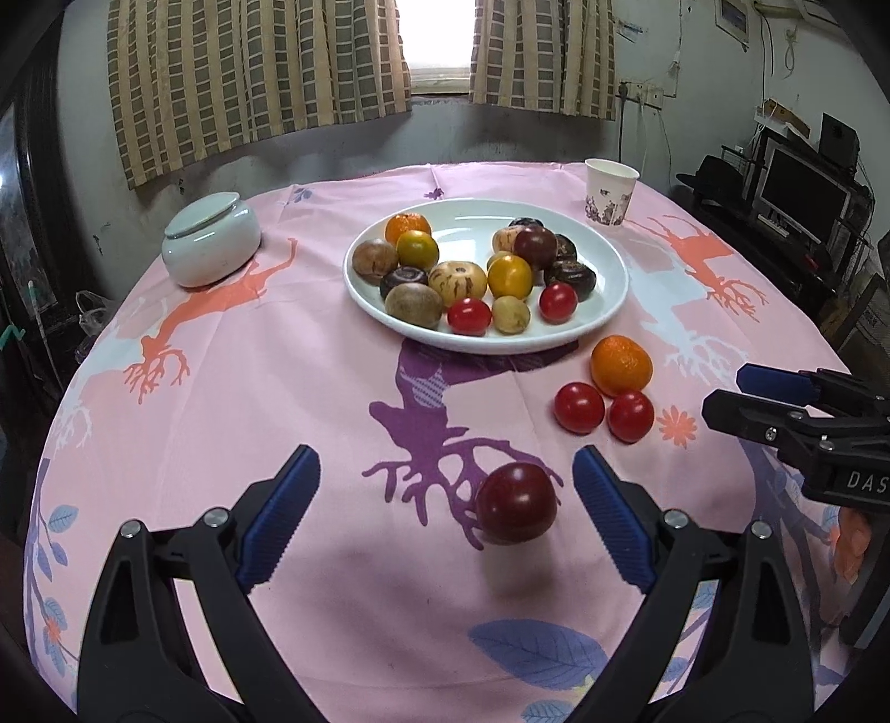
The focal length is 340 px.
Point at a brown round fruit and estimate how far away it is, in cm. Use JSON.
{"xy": [415, 305], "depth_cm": 22.8}
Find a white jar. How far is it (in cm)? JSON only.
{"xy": [211, 237], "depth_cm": 30.2}
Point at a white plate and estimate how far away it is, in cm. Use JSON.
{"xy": [465, 224], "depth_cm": 36.8}
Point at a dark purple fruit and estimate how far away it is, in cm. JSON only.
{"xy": [576, 275], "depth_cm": 26.3}
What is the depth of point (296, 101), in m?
0.639
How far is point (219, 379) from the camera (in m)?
0.229
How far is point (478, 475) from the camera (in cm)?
18.0
